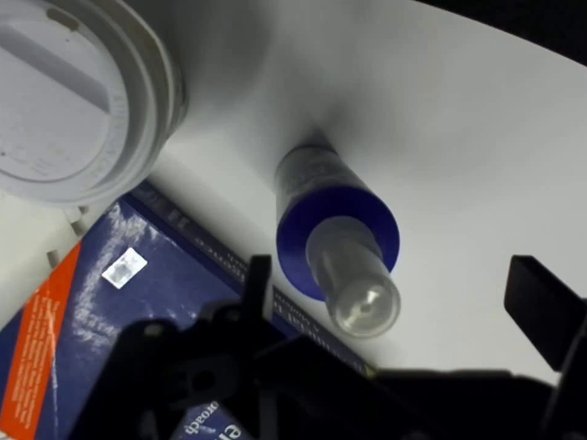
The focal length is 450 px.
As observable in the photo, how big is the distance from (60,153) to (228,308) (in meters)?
0.100

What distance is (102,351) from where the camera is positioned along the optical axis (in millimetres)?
276

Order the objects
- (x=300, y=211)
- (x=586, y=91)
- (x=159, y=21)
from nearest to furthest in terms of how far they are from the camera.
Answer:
(x=300, y=211) < (x=159, y=21) < (x=586, y=91)

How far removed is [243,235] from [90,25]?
17.1 cm

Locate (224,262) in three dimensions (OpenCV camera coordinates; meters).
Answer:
(-0.043, 0.026, 0.279)

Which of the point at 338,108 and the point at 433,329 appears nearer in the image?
the point at 338,108

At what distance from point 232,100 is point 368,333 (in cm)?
20.3

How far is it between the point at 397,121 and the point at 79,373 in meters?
0.254

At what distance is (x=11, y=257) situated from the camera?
0.979 ft

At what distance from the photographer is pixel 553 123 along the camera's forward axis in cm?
29.2

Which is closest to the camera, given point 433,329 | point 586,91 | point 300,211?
point 300,211

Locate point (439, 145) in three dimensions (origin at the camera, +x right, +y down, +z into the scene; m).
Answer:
(0.096, -0.049, 0.293)

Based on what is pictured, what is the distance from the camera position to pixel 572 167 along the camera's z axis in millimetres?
302

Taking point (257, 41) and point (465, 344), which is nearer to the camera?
point (257, 41)

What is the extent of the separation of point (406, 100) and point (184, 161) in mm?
146

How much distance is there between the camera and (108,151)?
6.65 inches

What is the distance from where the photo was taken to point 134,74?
16.1 cm

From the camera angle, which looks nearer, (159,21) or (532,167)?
(159,21)

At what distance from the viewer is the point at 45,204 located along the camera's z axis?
7.24 inches

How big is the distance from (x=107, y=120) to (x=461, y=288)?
0.262 meters

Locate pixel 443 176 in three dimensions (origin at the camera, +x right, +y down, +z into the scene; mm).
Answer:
(100, -29, 299)

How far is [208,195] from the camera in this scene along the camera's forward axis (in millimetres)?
294

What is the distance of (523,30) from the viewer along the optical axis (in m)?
0.275
